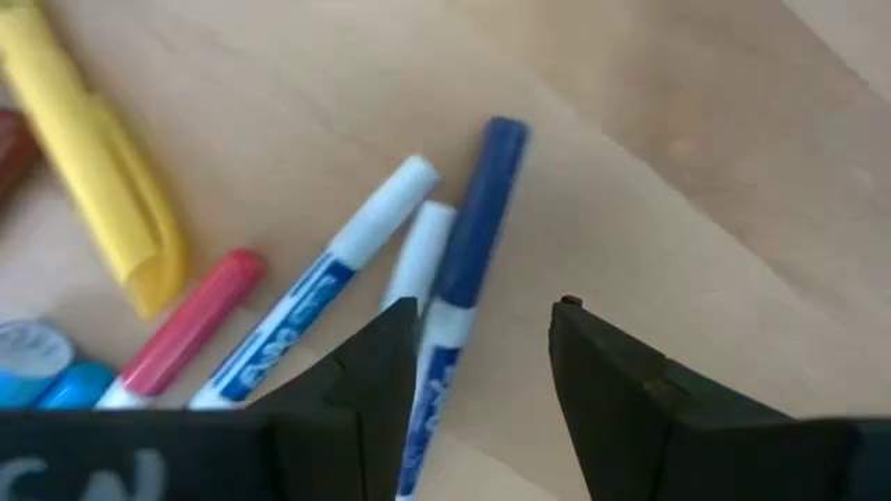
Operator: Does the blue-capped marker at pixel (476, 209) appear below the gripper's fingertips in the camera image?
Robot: no
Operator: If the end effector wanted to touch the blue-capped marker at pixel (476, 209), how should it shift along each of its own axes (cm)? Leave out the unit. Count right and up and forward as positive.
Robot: [-0.3, 2.5, 1.6]
